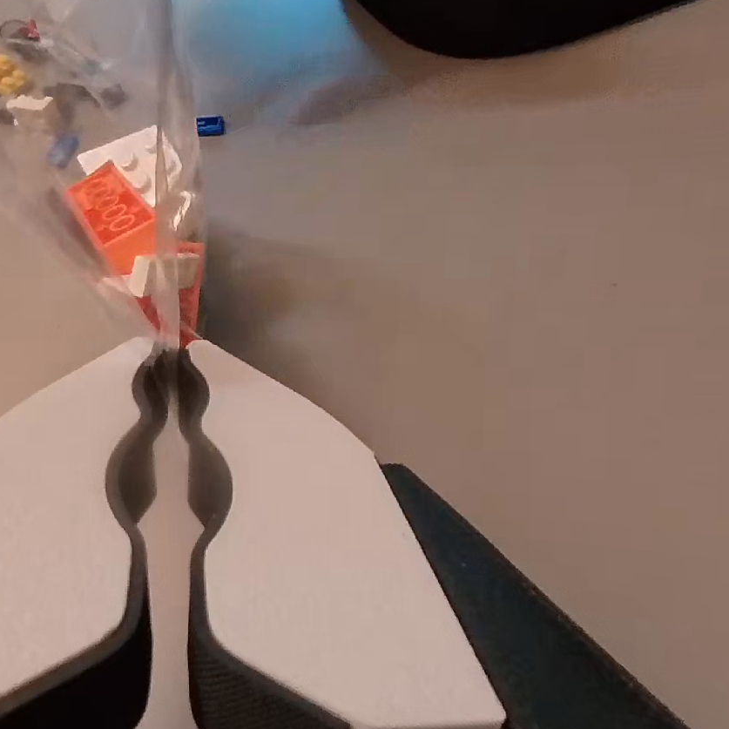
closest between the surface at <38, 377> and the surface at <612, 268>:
The surface at <38, 377>
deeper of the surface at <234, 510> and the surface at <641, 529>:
The surface at <641, 529>
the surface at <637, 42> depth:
29 cm
